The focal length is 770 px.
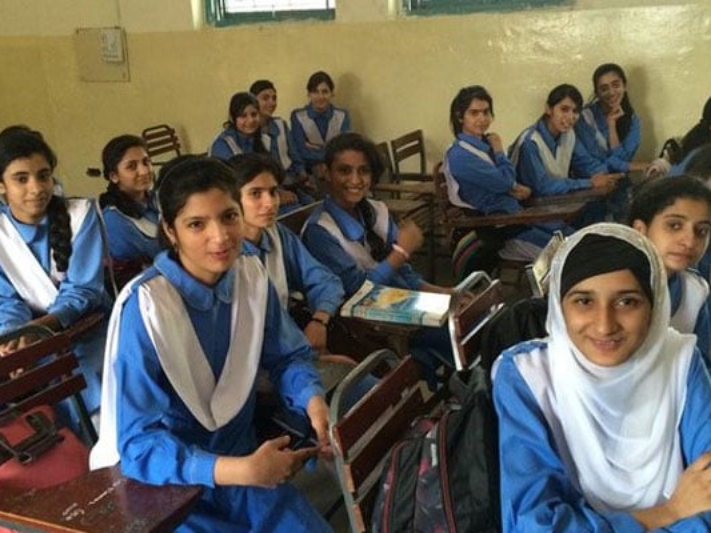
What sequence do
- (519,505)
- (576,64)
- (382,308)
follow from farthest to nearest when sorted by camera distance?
1. (576,64)
2. (382,308)
3. (519,505)

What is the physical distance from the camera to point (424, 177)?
17.4 feet

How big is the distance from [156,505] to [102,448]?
0.92 feet

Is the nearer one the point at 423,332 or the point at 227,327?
the point at 227,327

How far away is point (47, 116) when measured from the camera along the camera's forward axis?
6.84m

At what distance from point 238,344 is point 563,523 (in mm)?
796

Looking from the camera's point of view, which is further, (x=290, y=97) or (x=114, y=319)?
(x=290, y=97)

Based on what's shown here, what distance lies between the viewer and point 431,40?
17.3 ft

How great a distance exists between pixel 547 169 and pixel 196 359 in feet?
10.6

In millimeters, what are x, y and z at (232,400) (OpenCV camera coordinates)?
(-273, 299, 1699)

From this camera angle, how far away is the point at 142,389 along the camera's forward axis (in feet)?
4.99

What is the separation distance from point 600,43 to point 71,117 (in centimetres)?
448

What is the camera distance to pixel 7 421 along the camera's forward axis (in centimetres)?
182

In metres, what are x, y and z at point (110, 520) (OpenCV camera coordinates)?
(-0.44, 0.45, 1.35)

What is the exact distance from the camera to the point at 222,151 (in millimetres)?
5063

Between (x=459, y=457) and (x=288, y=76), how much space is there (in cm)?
484

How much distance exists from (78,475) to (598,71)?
159 inches

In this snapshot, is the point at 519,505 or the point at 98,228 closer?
the point at 519,505

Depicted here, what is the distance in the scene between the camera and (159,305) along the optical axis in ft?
5.17

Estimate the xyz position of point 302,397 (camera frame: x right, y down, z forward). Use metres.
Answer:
(-0.13, 0.31, 1.82)

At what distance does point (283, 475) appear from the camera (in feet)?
4.75

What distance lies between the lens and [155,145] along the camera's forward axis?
587cm

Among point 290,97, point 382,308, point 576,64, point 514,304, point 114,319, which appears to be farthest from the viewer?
point 290,97
